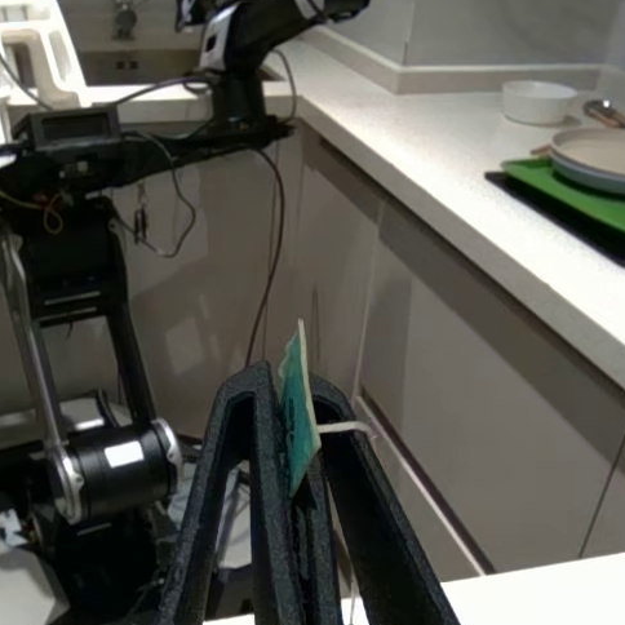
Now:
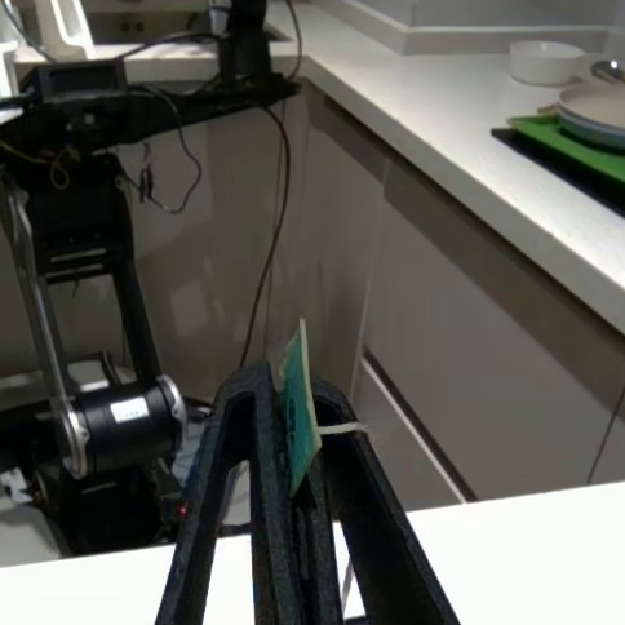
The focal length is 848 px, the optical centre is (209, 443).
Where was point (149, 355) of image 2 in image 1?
[143, 396]
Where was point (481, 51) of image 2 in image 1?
[473, 89]
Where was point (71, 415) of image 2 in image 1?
[65, 460]
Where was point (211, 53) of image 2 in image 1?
[204, 98]
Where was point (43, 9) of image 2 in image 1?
[36, 55]
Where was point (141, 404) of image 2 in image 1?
[136, 448]
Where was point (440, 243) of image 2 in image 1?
[436, 286]
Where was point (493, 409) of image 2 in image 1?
[491, 455]
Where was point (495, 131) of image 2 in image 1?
[488, 174]
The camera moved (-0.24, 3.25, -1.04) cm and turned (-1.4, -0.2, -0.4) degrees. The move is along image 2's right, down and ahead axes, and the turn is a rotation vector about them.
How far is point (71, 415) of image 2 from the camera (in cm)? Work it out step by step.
In image 1: (65, 460)
Lens distortion: small
With the camera's turn undone = (65, 460) rotated by (1.4, 0.2, 0.4) degrees = (68, 438)
Shift in y = 438 − 415 = 23 px
Pixels from centre = 438 − 443 = -5 px
Depth = (focal length × move down − pixels from centre × move ahead) ÷ shift = (848 × 3.25 − (-5) × (-1.04)) ÷ 23 = (2756 − 5.2) ÷ 23 = 2750.8 ÷ 23 = 119.6 cm
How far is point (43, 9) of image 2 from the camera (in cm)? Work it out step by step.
In image 1: (36, 55)
Lens distortion: small
With the camera's turn undone = (36, 55) rotated by (1.4, 0.2, 0.4) degrees = (40, 29)
Shift in y = 29 − 9 = 20 px
Pixels from centre = 29 − 443 = -414 px
Depth = (focal length × move down − pixels from centre × move ahead) ÷ shift = (848 × 3.25 − (-414) × (-1.04)) ÷ 20 = (2756 − 430.56) ÷ 20 = 2325.44 ÷ 20 = 116.3 cm
